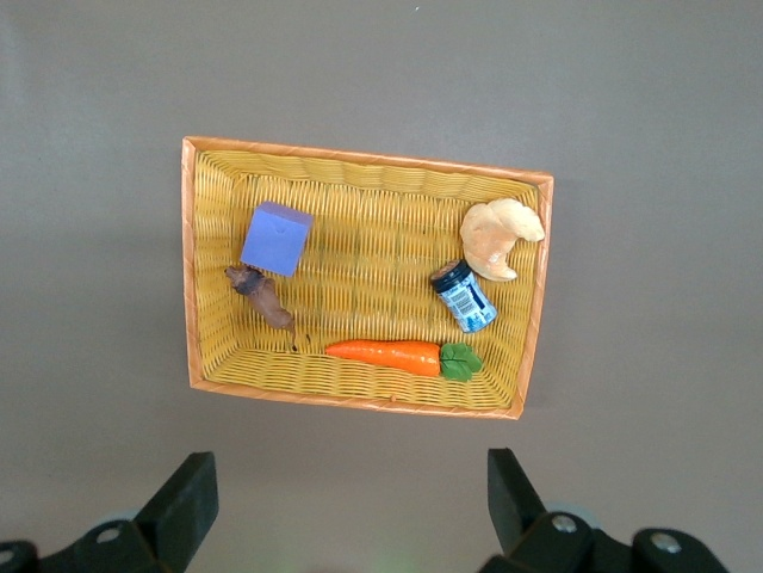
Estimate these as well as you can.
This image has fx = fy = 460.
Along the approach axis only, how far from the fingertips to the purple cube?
Close to 34.0 cm.
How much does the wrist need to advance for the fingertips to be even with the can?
36.2 cm.
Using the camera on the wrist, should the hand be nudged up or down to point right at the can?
Looks like up.
